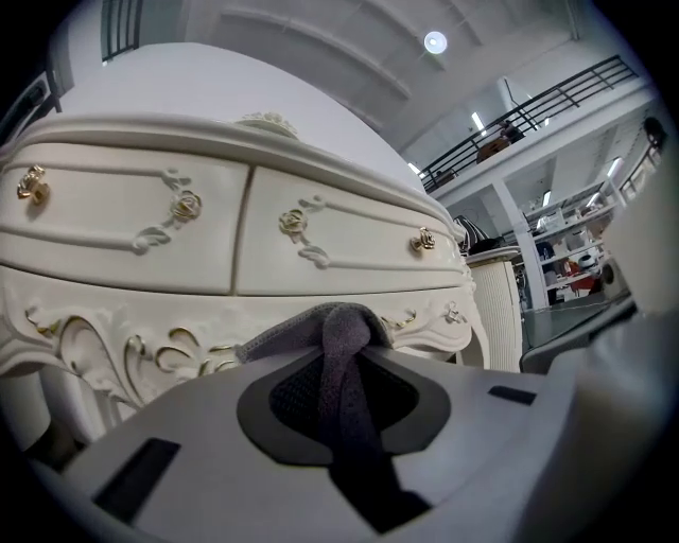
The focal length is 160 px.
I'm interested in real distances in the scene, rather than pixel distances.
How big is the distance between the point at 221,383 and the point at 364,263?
0.140 m

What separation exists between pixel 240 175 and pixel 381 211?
6.23 inches

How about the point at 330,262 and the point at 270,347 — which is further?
the point at 330,262

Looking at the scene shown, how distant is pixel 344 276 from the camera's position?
14.0 centimetres

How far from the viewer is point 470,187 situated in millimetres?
2473

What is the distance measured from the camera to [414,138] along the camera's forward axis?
11.889ft

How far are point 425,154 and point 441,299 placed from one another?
534.5cm

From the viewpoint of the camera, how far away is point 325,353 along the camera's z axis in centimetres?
9.4

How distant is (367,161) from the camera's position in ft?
3.398

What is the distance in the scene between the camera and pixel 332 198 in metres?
0.159

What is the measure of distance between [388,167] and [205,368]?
159.7 centimetres

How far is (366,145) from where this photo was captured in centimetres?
112.9

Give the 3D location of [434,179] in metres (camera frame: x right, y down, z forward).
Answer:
(2.359, -2.165, 3.273)

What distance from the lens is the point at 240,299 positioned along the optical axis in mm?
94

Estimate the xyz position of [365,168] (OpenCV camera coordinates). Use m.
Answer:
(0.033, -0.119, 0.171)

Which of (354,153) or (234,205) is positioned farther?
(354,153)

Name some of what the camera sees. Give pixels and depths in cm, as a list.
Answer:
- drawer fronts [319,228]: 14.1 cm
- cloth [337,330]: 9.8 cm
